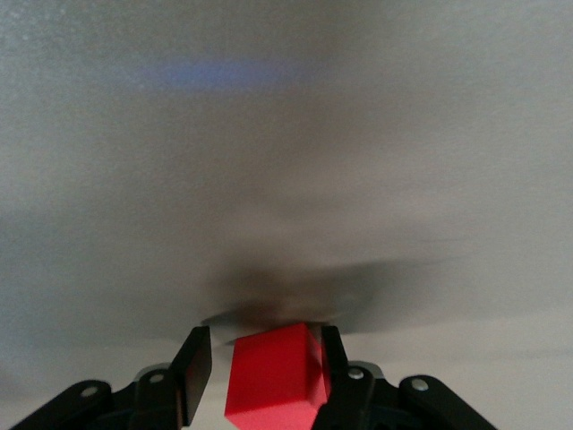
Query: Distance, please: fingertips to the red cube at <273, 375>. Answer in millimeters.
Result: 31 millimeters
